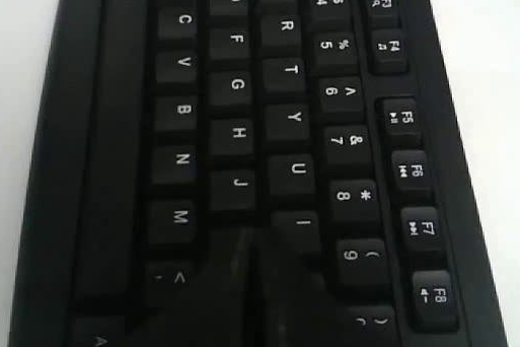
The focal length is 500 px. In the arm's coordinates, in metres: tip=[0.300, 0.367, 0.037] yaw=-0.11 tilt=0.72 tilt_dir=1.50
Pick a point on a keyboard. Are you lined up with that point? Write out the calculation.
Keyboard: at (235, 87)
Going straight down, the gripper lands at: (251, 298)
Gap right in the picture: about -0.006 m
Gap up in the picture: about 0.070 m
Picture right, in the arm's axes = (cos(yaw), sin(yaw)) = (cos(-0.11), sin(-0.11)) = (0.994, -0.110)
Picture up, in the arm's axes = (-sin(yaw), cos(yaw)) = (0.110, 0.994)
Move = gap right * picture right + gap up * picture up = -0.006 * (0.994, -0.110) + 0.070 * (0.110, 0.994) = (0.002, 0.070) m
New position = tip + move = (0.300, 0.367) + (0.002, 0.070) = (0.302, 0.437) m
Distance to move = sqrt(0.002^2 + 0.070^2) = 0.070 m
Lined up (within 0.02 m)? 0.070 >= 0.02, so no
